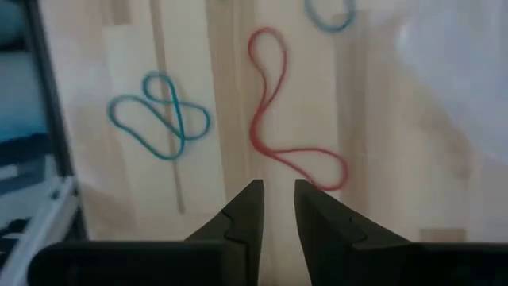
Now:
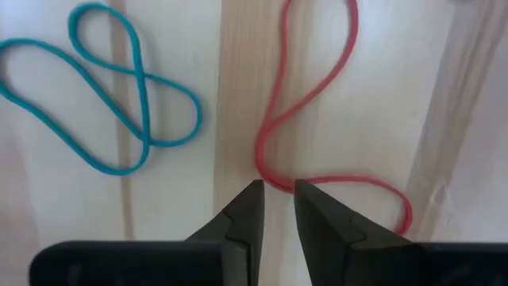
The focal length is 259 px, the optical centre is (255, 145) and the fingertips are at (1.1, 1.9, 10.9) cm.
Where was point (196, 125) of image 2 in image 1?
[207, 125]
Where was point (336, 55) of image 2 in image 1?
[278, 75]
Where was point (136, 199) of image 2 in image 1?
[181, 173]
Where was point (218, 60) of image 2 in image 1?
[213, 88]
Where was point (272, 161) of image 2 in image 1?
[261, 138]
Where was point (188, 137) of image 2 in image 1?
[204, 132]
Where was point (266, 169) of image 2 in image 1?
[258, 144]
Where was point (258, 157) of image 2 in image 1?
[252, 136]
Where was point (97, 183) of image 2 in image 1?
[159, 166]
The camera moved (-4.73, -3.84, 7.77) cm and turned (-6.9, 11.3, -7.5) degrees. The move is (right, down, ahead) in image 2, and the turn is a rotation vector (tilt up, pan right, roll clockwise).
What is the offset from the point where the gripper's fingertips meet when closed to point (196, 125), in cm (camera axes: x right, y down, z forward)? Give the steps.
Match in image 1: (207, 125)
Lens distortion: small
With the camera's turn undone = (207, 125) rotated by (6.9, -11.3, 7.5) degrees = (156, 81)
Shift in y = 81 - 125 = -44 px
Pixels from centre = 81 - 145 = -64 px
Depth = (focal length × move down - pixels from centre × move ahead) / shift = (259 × (-3.84) - (-64) × 7.77) / (-44) = (-994.56 - (-497.28)) / (-44) = -497.28 / (-44) = 11.3 cm
Right of the camera = (x - centre x) × depth / focal length = (196 - 255) × 11.3 / 259 = -2.6 cm
Down from the camera = (y - centre y) × depth / focal length = (125 - 145) × 11.3 / 259 = -0.9 cm
Offset = (right, down, depth) - fingertips = (-2.6, -0.9, 11.3) - (1.1, 1.9, 10.9) = (-3.7, -2.8, 0.4) cm
Between the fingers? no
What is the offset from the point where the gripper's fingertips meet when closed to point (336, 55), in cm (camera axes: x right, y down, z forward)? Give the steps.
Match in image 1: (278, 75)
Lens distortion: small
With the camera's turn undone = (278, 75) rotated by (6.9, -11.3, 7.5) degrees = (238, 41)
Shift in x = 238 - 336 = -98 px
Pixels from centre = 238 - 255 = -17 px
Depth = (focal length × move right - pixels from centre × move ahead) / shift = (259 × (-4.73) - (-17) × 7.77) / (-98) = (-1225.07 - (-132.09)) / (-98) = -1092.98 / (-98) = 11.2 cm
Right of the camera = (x - centre x) × depth / focal length = (336 - 255) × 11.2 / 259 = 3.5 cm
Down from the camera = (y - centre y) × depth / focal length = (55 - 145) × 11.2 / 259 = -3.9 cm
Offset = (right, down, depth) - fingertips = (3.5, -3.9, 11.2) - (1.1, 1.9, 10.9) = (2.4, -5.8, 0.3) cm
Between the fingers? no
